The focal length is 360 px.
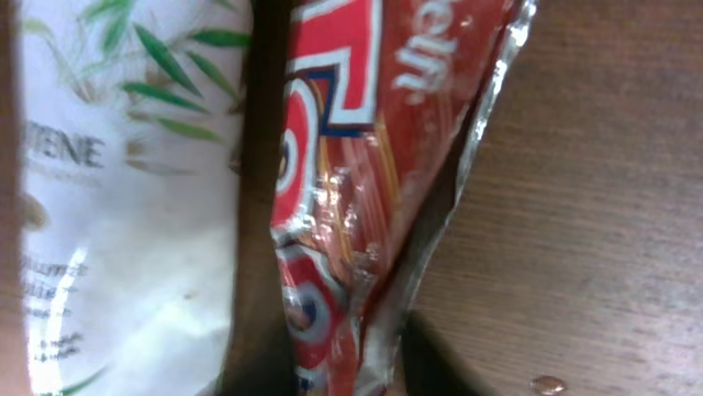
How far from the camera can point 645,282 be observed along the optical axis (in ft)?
0.28

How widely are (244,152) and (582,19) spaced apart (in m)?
0.09

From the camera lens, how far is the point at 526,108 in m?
0.08

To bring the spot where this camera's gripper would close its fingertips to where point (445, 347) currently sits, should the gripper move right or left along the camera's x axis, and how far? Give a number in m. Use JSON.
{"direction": "right", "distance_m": 0.030}

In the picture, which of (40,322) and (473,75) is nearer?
(473,75)

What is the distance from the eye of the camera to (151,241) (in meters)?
0.10

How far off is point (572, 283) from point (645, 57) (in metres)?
0.05

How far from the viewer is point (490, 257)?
3.75 inches

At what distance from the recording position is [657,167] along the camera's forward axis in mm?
77

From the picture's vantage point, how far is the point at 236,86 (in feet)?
0.28

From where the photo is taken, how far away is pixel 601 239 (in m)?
0.09

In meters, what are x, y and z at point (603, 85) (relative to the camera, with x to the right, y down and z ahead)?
(0.054, -0.024, 0.075)

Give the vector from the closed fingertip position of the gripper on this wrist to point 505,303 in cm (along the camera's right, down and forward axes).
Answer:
(4.4, -0.5, 0.3)

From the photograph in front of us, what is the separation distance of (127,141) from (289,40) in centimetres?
4.5

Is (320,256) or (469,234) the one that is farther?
(469,234)

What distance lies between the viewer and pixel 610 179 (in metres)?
0.08

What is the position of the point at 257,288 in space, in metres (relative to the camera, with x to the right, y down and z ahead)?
(-0.032, 0.032, 0.124)

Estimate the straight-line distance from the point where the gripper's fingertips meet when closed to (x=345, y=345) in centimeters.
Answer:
1.5

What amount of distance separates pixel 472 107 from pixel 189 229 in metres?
0.08

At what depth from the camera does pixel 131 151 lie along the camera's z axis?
3.28 inches

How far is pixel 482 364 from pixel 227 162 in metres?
0.10

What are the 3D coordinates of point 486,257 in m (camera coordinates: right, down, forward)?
(0.037, 0.016, 0.096)

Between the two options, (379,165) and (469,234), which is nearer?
(379,165)

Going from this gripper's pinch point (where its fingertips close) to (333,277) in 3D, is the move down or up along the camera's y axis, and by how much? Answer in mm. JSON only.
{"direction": "up", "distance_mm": 18}

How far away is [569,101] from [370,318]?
6.5 centimetres
